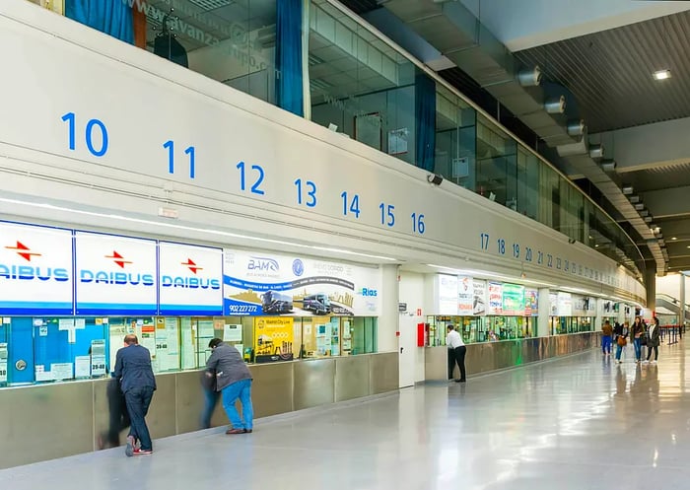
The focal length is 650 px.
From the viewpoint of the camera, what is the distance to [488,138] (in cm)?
1709

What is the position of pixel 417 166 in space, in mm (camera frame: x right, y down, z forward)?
(1482, -1613, 13367)

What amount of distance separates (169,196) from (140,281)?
137cm

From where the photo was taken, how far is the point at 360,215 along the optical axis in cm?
1122

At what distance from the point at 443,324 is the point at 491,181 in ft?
13.0

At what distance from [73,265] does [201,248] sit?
2009 millimetres

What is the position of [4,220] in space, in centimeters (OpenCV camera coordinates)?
(-359, -26, 689)

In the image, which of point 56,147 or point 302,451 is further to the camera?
point 302,451

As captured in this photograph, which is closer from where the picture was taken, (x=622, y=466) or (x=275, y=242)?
(x=622, y=466)

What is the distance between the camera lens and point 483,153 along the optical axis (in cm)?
1673

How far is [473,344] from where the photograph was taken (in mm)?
17391

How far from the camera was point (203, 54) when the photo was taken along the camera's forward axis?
832 cm

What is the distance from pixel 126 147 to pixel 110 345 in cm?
253

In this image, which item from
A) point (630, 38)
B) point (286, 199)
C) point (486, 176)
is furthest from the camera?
point (486, 176)

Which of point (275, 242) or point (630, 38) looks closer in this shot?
point (275, 242)

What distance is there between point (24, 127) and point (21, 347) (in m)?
2.50

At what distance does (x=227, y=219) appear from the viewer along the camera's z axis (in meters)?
8.35

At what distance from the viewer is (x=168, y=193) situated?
7.55 meters

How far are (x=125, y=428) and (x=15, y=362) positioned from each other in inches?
60.1

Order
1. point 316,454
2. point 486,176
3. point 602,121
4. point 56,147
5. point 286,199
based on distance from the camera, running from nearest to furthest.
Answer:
point 56,147, point 316,454, point 286,199, point 486,176, point 602,121

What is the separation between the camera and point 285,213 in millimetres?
9383

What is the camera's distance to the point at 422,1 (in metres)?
9.77

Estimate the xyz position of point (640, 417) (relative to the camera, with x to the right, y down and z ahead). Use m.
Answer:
(4.45, 2.60, 9.85)
